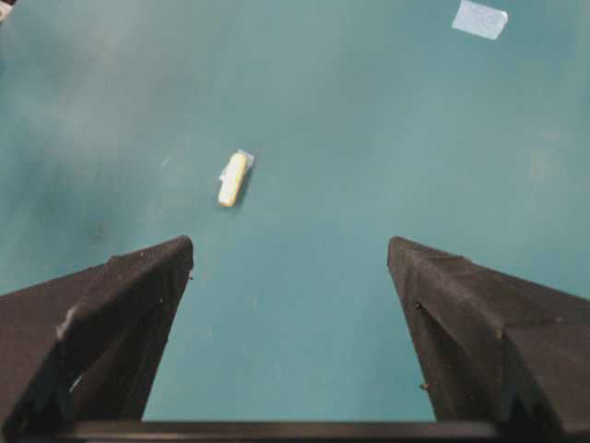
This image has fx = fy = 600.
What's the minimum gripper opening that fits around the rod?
13 millimeters.

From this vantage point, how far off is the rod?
287 millimeters.

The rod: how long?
29 millimeters.

